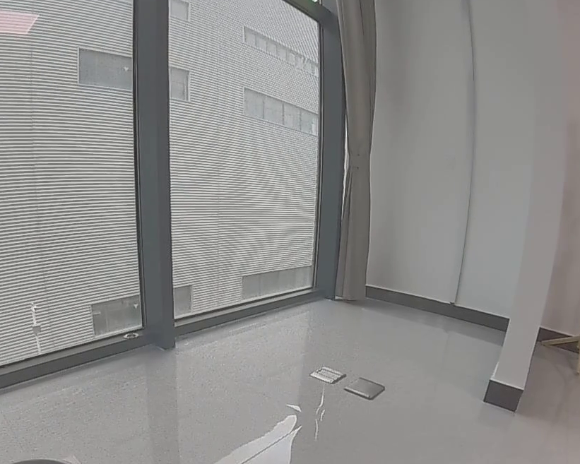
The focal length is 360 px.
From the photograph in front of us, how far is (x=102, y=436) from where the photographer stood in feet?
2.740

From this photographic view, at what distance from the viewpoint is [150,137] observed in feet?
4.975

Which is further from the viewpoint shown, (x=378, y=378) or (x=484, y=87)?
(x=484, y=87)

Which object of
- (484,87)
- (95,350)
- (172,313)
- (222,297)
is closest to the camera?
(95,350)

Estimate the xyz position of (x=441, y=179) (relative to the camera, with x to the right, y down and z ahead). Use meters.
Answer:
(1.036, -0.394, 2.594)

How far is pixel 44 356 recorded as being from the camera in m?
1.190

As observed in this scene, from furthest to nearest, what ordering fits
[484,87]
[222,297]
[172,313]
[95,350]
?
[484,87], [222,297], [172,313], [95,350]

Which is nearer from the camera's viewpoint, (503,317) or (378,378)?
(378,378)

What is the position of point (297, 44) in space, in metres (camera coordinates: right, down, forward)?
(0.088, -1.263, 2.507)

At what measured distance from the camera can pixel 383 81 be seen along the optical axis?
2757 millimetres

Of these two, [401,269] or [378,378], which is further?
[401,269]

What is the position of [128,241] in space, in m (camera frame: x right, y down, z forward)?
(-0.719, 0.014, 1.566)

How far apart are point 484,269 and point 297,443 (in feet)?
6.647

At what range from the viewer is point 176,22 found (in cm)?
171.2

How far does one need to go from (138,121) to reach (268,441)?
139.1cm

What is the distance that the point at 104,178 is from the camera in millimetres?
1472

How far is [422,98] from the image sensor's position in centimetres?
263.1

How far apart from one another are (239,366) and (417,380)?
754mm

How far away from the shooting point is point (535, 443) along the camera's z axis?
3.305 ft

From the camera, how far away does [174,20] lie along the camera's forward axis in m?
1.700

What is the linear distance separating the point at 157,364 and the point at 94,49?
138.6cm

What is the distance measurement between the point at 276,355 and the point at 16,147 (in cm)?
138.2

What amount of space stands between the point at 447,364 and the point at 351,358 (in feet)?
1.573
